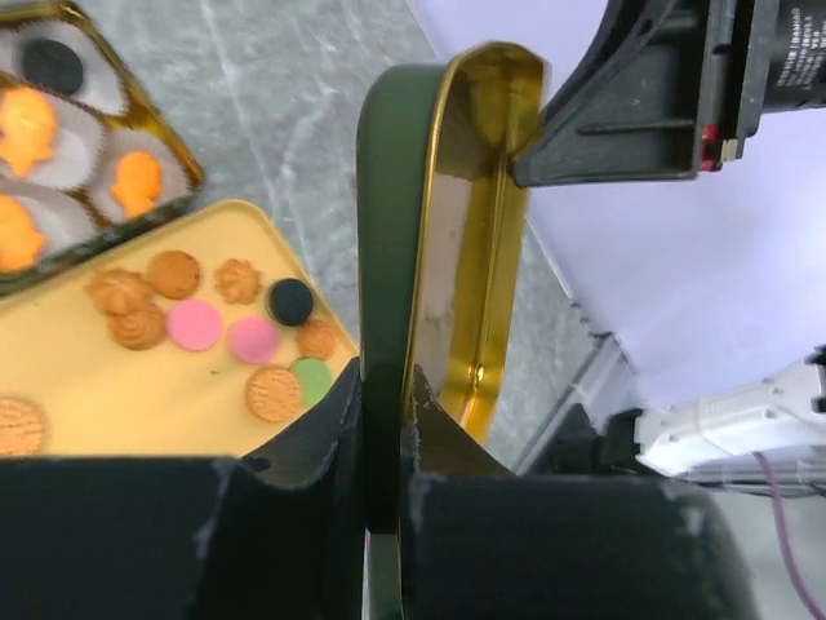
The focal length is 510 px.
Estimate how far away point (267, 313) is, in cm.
46.7
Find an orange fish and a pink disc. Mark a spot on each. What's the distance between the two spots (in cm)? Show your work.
Orange fish: pixel (27, 113), depth ≈ 36.0 cm
Pink disc: pixel (194, 319), depth ≈ 41.8 cm
Offset across the image ≈ 17.8 cm
Depth offset = 41.8 - 36.0 = 5.8 cm
Distance = √(offset across the image² + depth offset²) = √(17.8² + 5.8²) = 18.7 cm
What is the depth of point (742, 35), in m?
0.208
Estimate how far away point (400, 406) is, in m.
0.106
